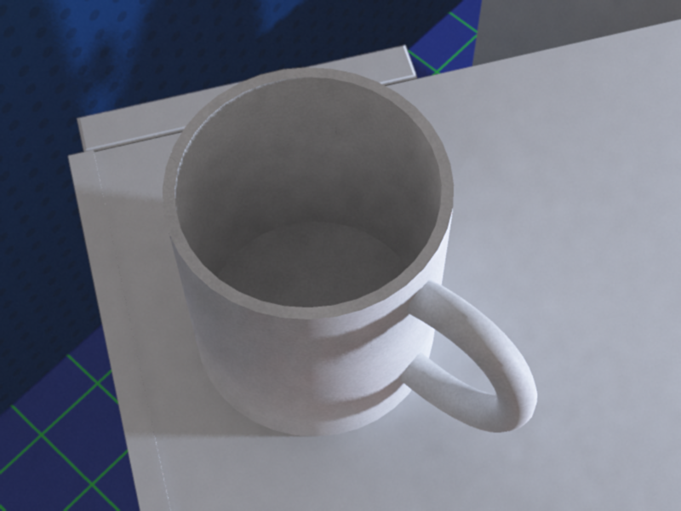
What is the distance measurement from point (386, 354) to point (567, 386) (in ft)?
0.23

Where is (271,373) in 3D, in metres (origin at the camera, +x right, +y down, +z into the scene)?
(-0.018, 0.030, 0.330)

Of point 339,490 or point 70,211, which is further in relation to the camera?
point 70,211

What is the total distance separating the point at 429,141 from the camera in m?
0.32

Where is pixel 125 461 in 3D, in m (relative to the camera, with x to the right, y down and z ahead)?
(-0.129, 0.124, 0.772)

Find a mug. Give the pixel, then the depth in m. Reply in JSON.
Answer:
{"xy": [323, 233], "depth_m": 0.393}

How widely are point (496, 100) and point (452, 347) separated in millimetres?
90

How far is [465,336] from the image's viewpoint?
0.31 metres

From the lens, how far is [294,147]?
1.172ft

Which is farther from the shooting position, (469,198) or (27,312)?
(27,312)

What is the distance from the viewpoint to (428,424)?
36.9 cm

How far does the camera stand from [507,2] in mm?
555

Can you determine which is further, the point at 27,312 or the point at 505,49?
the point at 27,312

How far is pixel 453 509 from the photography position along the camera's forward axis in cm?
35.7

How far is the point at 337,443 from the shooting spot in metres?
0.37

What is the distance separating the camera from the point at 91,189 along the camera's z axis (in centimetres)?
40.5

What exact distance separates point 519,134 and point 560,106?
1.8cm

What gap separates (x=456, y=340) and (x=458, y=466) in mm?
68
